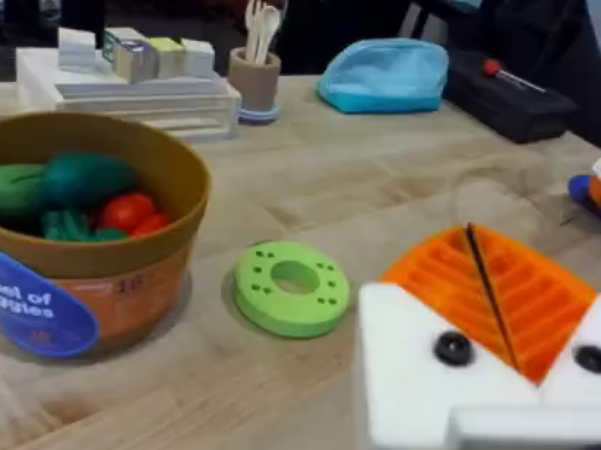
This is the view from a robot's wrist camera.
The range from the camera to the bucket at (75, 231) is 310 mm.
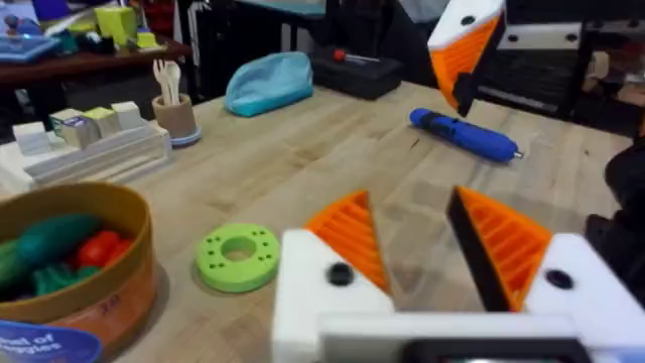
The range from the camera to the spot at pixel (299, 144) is 636 mm.
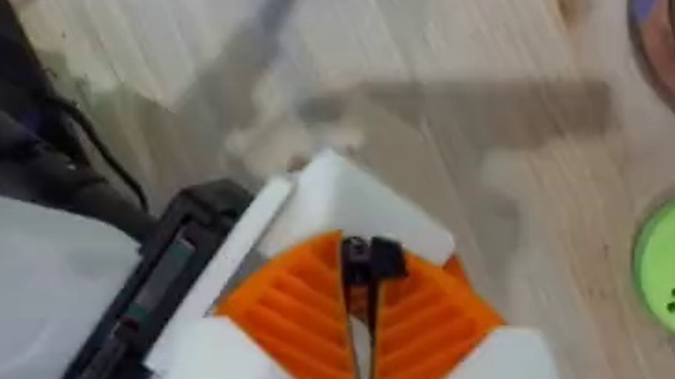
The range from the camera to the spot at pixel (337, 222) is 205 mm.
